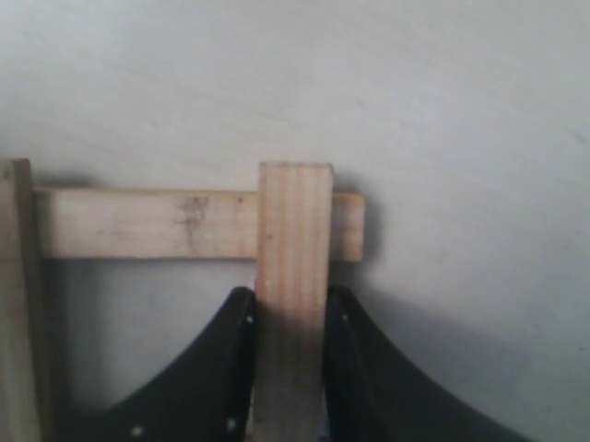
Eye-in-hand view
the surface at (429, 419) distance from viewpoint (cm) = 6.3
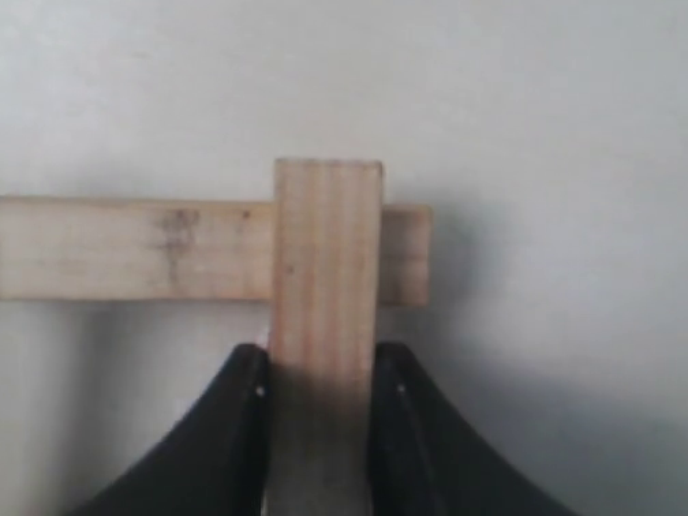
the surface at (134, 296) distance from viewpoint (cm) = 10.1
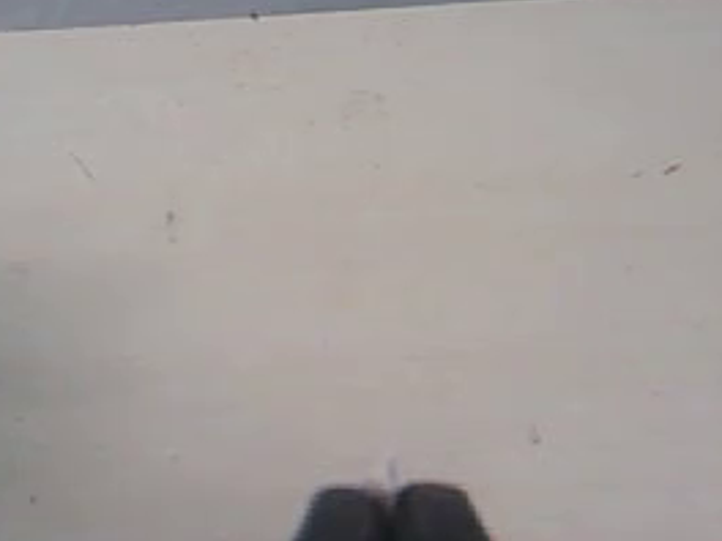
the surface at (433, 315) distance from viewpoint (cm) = 46.7
